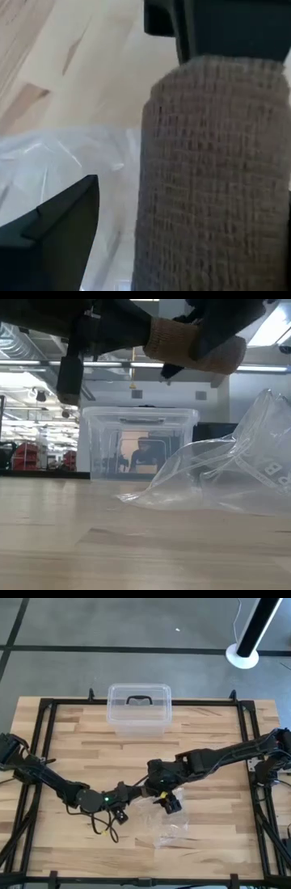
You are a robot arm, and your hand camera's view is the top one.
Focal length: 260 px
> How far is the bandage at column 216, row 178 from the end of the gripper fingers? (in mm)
Distance is 54 millimeters.
